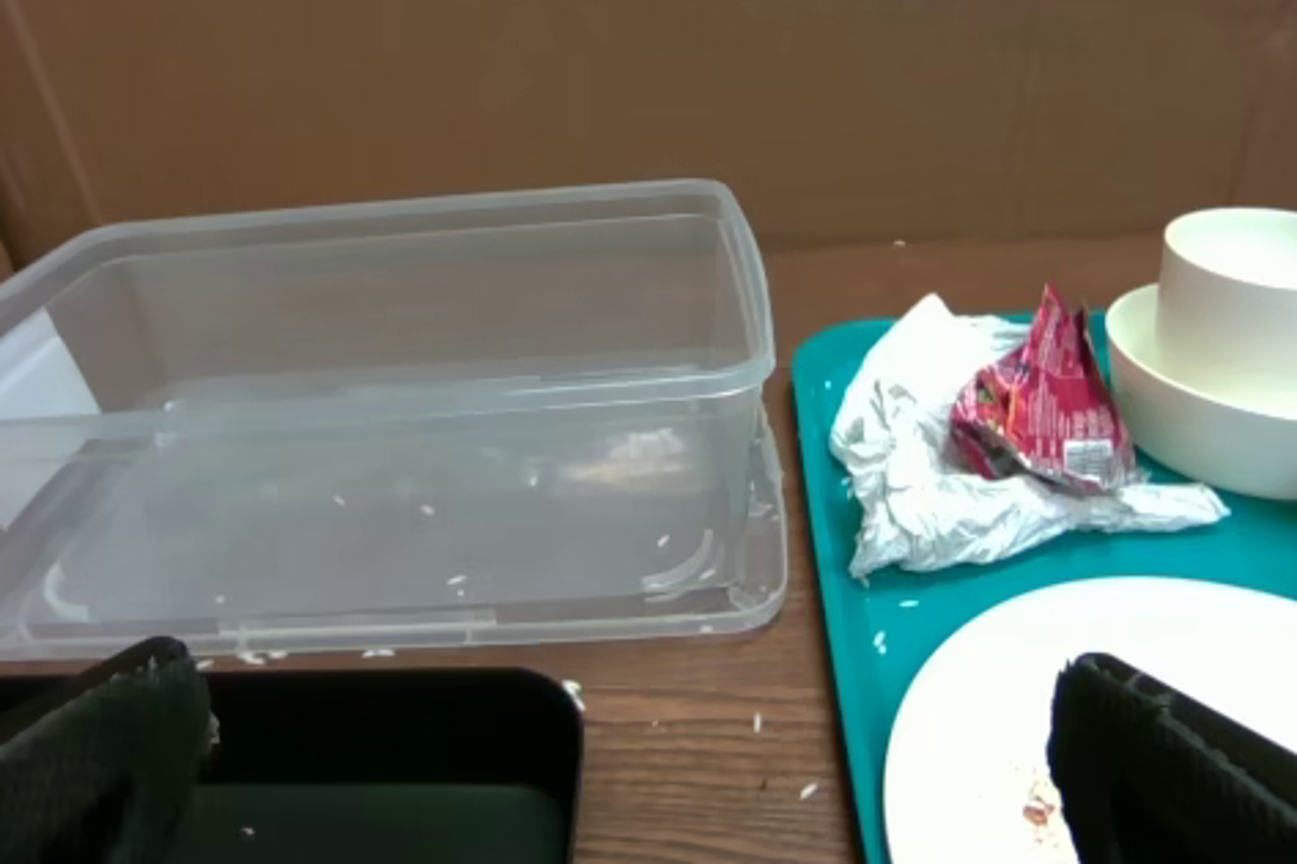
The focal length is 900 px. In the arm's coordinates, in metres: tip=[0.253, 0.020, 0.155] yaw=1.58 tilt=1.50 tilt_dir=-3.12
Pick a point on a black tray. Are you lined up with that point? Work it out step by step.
Black tray: at (374, 766)
Where the gripper would land if it went straight down: below the image
Error right in the image ≈ -0.088 m
Error up in the image ≈ 0.110 m
Image right, in the arm's axes = (cos(yaw), sin(yaw)) = (cos(1.58), sin(1.58)) = (-0.009, 1.000)
Image up, in the arm's axes = (-sin(yaw), cos(yaw)) = (-1.000, -0.009)
Move = error right × image right + error up × image up = -0.088 × (-0.009, 1.000) + 0.110 × (-1.000, -0.009) = (-0.109, -0.089) m
Target = tip + move = (0.253, 0.020) + (-0.109, -0.089) = (0.144, -0.069) m
Distance to move = √((-0.109)² + (-0.089)²) = 0.141 m
Lined up (within 0.02 m)? 0.141 ≥ 0.02, so no
